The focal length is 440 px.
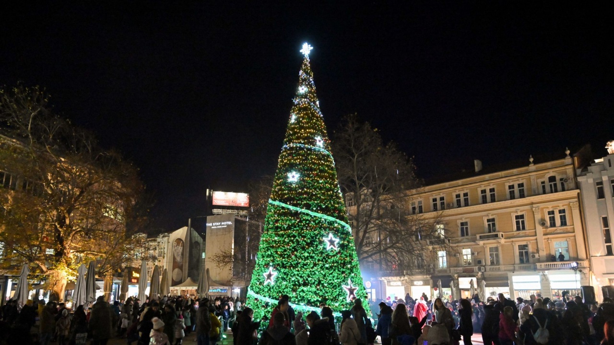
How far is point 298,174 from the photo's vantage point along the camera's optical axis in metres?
14.2

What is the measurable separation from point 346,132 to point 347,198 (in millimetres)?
4460

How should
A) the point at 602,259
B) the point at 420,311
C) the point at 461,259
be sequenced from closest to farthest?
the point at 420,311, the point at 602,259, the point at 461,259

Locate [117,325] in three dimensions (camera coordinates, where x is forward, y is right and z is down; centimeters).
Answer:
(1714, -739, 595)

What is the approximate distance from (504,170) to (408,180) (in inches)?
839

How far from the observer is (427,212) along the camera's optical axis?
4631 centimetres

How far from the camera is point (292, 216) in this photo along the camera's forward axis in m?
13.8

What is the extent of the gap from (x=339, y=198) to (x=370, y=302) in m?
10.0

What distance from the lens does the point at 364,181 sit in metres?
24.9

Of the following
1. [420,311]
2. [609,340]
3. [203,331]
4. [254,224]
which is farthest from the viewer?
[254,224]

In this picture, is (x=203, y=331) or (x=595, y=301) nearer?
(x=203, y=331)

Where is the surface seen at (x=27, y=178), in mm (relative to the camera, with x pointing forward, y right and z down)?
(21328, -13547, 314)

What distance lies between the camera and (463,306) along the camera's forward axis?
396 inches

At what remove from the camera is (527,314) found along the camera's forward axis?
9.45 m

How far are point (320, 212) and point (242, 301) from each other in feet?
52.4

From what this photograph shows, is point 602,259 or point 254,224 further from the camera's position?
point 602,259

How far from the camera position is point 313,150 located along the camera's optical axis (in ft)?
47.8

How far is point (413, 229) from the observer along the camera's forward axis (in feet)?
83.0

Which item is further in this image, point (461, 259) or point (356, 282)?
point (461, 259)

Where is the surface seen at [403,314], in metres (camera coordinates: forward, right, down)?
(8.23, 1.81, 2.66)

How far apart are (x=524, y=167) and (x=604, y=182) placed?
6734 millimetres

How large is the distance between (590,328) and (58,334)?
1505cm

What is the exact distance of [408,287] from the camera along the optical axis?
4619 centimetres
